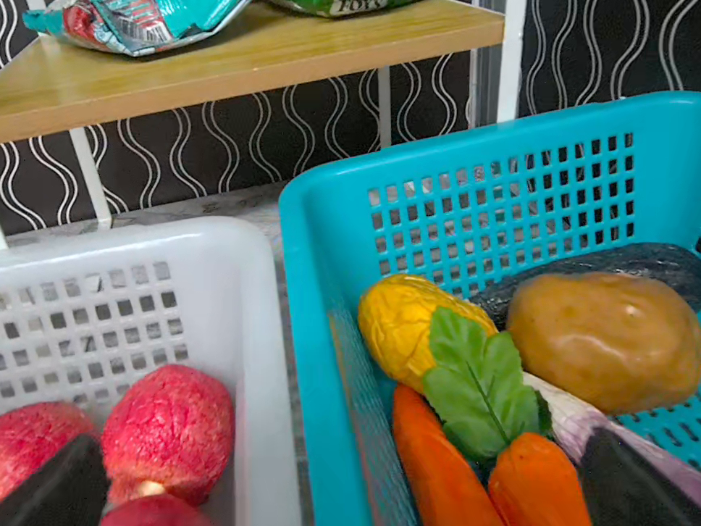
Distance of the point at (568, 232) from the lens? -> About 29.7 centimetres
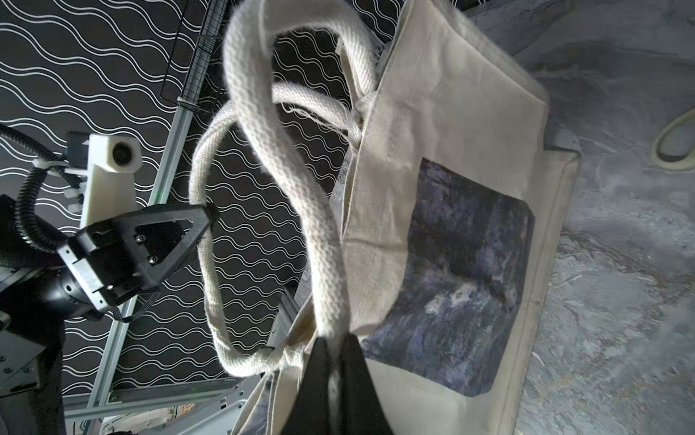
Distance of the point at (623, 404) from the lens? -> About 22.3 centimetres
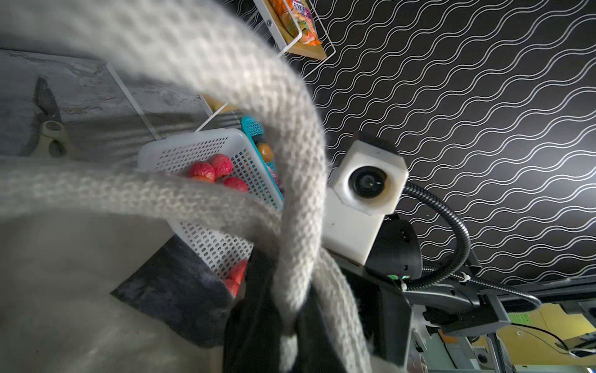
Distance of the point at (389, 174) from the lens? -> About 11.6 centimetres
